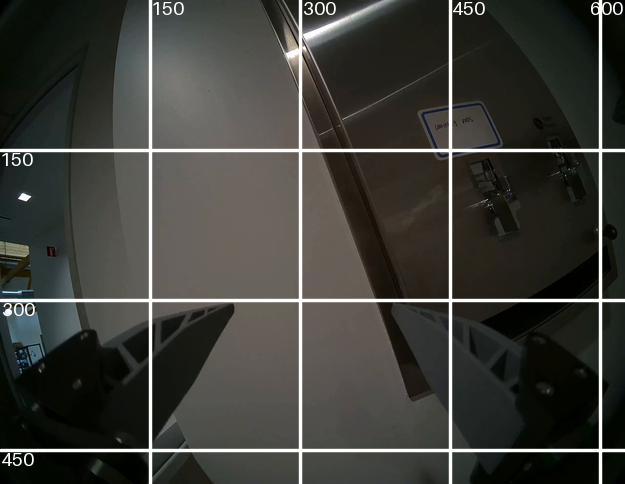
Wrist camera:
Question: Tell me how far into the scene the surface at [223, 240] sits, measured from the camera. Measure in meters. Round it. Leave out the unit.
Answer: 0.28

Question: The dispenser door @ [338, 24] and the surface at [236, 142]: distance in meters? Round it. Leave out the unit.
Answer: 0.20

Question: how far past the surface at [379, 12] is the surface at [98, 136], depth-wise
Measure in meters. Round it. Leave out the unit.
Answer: 0.37

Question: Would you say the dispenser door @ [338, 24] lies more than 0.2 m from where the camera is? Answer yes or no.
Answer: Yes

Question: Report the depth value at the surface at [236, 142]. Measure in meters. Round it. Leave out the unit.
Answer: 0.29

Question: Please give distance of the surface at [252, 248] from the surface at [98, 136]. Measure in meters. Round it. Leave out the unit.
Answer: 0.79

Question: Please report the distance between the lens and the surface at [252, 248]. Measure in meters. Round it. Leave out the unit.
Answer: 0.28

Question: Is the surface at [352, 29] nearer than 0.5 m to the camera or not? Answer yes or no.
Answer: Yes

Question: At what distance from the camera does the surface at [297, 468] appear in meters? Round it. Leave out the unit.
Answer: 0.24

